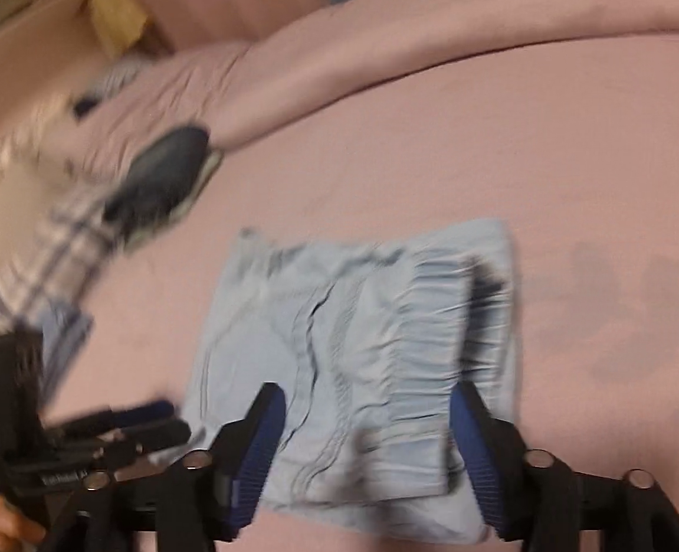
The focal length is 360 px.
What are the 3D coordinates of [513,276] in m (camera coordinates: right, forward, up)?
(0.092, 0.178, 0.001)

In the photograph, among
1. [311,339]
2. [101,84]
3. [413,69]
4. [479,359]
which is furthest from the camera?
[101,84]

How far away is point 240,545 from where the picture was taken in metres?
0.155

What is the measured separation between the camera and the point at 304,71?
0.499 metres

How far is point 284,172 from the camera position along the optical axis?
1.408ft

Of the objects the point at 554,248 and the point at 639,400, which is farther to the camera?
the point at 554,248

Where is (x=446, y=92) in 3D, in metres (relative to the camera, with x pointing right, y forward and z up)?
(0.114, 0.355, 0.205)

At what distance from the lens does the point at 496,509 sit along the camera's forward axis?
6.0 centimetres

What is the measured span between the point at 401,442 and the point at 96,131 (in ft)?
3.575

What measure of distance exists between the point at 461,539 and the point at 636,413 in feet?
0.291

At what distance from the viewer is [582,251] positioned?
16.3 cm

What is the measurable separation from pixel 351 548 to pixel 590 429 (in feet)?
0.385

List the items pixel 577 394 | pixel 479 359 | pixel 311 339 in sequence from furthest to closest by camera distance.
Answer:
pixel 311 339 > pixel 479 359 > pixel 577 394

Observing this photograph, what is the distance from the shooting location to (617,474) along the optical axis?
0.094m

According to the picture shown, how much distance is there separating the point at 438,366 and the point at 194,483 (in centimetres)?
10.0

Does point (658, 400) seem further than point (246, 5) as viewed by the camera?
No

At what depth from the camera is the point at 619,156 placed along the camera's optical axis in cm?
18.1

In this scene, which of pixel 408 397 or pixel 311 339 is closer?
pixel 408 397

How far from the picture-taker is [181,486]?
63mm

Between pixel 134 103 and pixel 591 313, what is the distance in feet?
3.781

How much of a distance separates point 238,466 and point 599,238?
197 millimetres

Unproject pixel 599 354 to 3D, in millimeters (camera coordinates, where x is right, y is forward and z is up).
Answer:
(114, 128, -34)

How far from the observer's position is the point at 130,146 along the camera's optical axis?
32.13 inches
